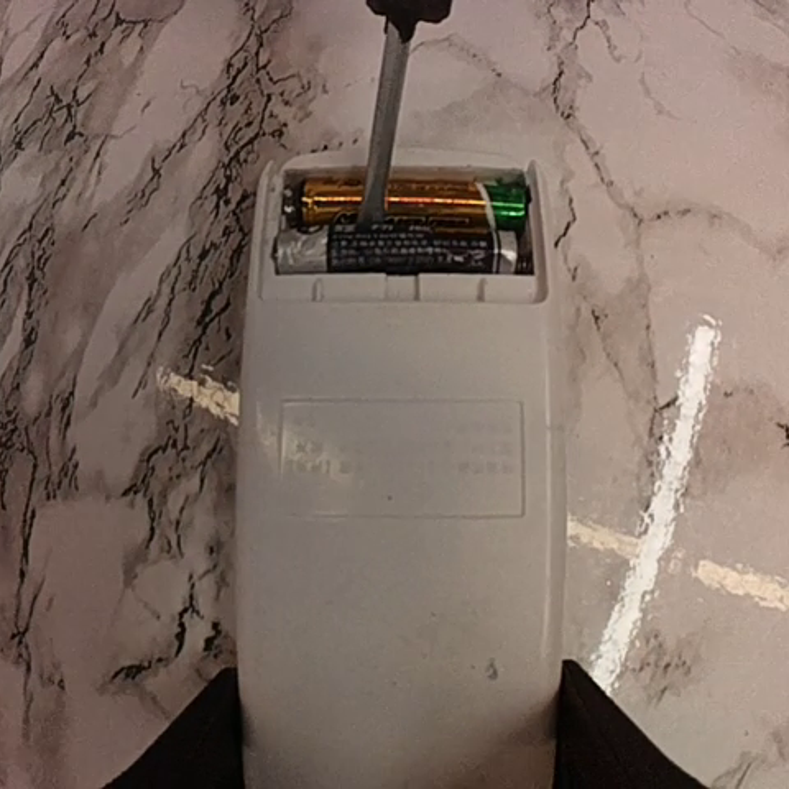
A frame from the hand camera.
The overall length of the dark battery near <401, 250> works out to 1.7 inches.
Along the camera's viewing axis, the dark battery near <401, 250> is 3.7 inches out.
